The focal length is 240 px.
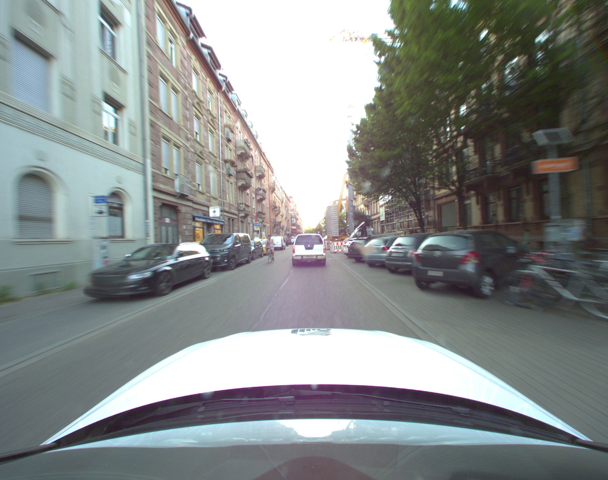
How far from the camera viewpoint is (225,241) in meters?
14.8

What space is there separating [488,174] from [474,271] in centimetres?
1546

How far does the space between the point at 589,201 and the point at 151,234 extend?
65.3 feet

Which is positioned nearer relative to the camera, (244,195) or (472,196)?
(472,196)

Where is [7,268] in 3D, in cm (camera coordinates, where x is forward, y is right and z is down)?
(646, -769, 73)

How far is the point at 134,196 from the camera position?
11.2 metres

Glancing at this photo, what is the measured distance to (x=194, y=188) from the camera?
17.0 metres

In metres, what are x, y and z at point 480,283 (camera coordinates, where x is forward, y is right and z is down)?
(5.27, 3.84, 0.93)

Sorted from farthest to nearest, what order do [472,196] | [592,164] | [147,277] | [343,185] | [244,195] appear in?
1. [343,185]
2. [244,195]
3. [472,196]
4. [592,164]
5. [147,277]

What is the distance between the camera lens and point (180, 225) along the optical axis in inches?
589

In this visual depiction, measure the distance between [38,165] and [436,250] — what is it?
11.4m

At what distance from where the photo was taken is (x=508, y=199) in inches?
574

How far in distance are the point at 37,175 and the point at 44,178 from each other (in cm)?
19

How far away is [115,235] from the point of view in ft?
34.4

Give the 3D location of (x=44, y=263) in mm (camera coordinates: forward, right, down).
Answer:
(7332, -7655, 684)

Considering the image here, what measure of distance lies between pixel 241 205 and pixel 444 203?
20942mm

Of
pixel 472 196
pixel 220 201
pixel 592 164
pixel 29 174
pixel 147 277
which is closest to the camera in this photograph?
pixel 147 277

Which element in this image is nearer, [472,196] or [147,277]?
[147,277]

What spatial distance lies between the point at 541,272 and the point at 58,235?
1279 centimetres

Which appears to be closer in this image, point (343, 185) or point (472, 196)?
point (472, 196)

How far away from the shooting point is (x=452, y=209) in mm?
22673

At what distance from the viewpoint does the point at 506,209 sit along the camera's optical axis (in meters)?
14.7

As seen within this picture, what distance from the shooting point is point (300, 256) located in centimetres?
1250
